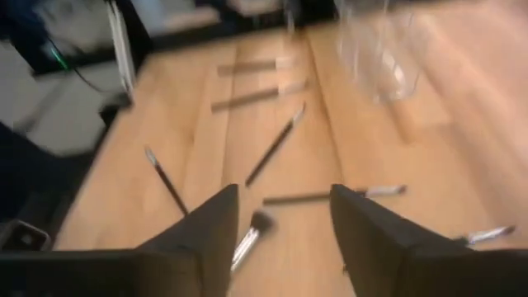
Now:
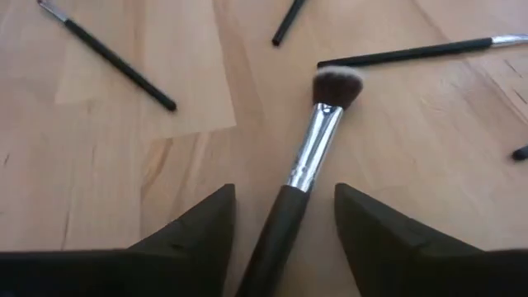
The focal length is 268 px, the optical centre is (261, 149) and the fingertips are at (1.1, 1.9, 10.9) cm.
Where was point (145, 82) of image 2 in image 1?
[180, 199]
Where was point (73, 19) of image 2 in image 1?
[158, 162]
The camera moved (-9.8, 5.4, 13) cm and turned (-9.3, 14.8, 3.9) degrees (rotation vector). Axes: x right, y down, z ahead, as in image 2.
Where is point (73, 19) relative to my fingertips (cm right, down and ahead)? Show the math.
In image 1: (158, 162)
Lens distortion: small
Without the rotation = (158, 162) rotated by (9.3, -14.8, -3.9) degrees = (67, 128)
Parallax in y = 128 - 19 = 109 px
Pixels from centre = 128 - 149 = -21 px
Depth = (focal length * move down - pixels from centre * move ahead) / parallax = (268 * 5.4 - (-21) * 13) / 109 = (1447.2 - (-273)) / 109 = 1720.2 / 109 = 15.8 cm
Right of the camera: about -11.3 cm
Down from the camera: about -7.8 cm
Offset = (right, down, depth) - fingertips = (-11.3, -7.8, 15.8) - (1.1, 1.9, 10.9) = (-12.4, -9.7, 4.9) cm
Between the fingers? no
